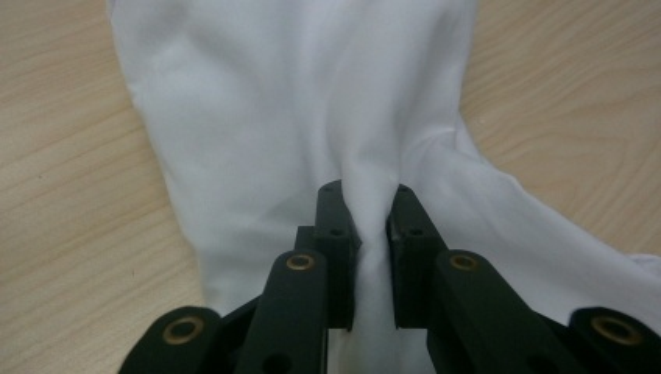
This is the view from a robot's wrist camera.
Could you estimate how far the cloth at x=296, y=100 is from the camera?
Roughly 5.0 inches from the viewpoint.
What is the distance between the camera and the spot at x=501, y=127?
The camera is 6.2 inches from the spot at x=501, y=127.
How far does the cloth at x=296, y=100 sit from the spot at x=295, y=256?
Around 2.8 inches.
